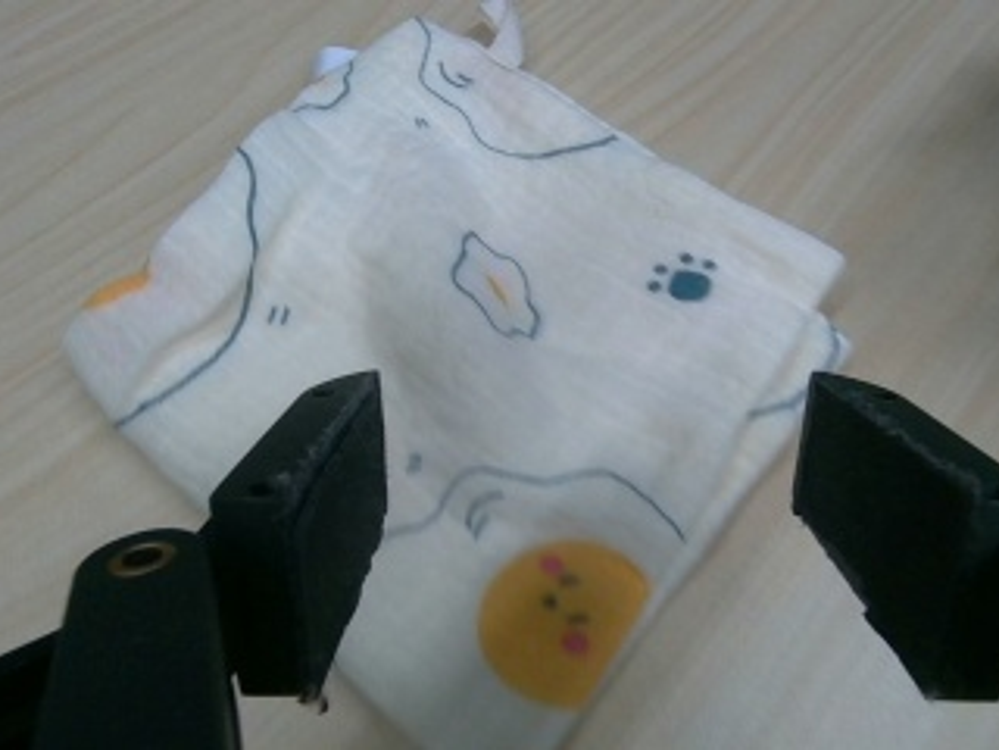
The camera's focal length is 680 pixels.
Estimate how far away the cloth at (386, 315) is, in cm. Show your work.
Actual span ≈ 14.8 cm
Endpoints: (212, 183), (702, 555)
Apparent span = √((702 - 212)² + (555 - 183)²) = 615 px
Depth = focal length × actual span / apparent span = 680 × 14.8 / 615 = 16.4 cm
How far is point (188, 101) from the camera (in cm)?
21.2
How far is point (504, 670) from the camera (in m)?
0.131
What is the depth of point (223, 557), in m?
0.067
